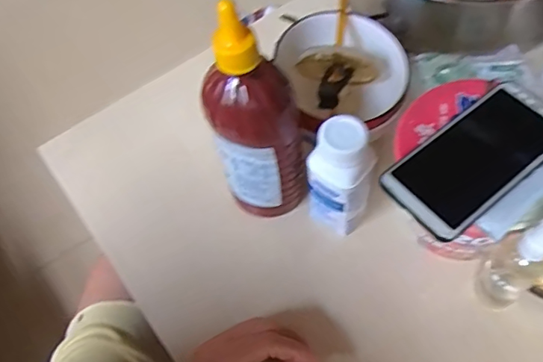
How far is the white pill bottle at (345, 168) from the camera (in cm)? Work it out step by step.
Endpoints: (350, 115), (326, 226)
Real span ~ 10.3 cm
Apparent span = sqrt((350 - 326)**2 + (226 - 115)**2) = 114 px
Focal length ~ 500 px
Depth = focal length * real span / apparent span = 500 * 10.3 / 114 = 45.2 cm
